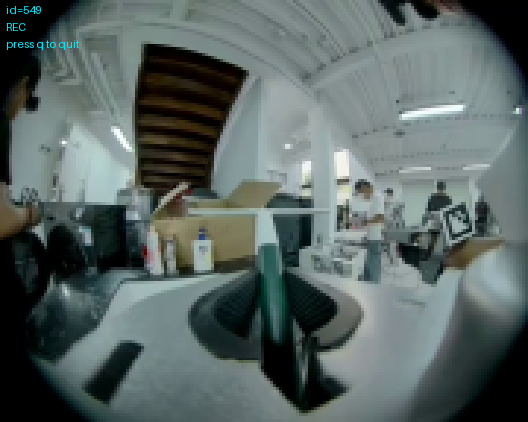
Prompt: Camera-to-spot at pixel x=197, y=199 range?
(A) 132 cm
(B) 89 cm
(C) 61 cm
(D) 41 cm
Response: A

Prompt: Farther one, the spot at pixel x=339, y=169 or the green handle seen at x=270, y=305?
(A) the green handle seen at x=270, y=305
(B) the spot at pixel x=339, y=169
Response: B

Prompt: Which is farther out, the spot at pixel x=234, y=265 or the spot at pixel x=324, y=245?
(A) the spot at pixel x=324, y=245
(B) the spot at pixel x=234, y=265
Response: A

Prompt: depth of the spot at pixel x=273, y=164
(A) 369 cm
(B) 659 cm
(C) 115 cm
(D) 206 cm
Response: B

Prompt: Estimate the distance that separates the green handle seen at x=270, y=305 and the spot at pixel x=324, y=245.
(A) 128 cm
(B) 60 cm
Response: A

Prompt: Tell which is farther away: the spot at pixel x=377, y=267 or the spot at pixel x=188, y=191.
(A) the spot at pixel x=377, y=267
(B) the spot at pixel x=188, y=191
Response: A

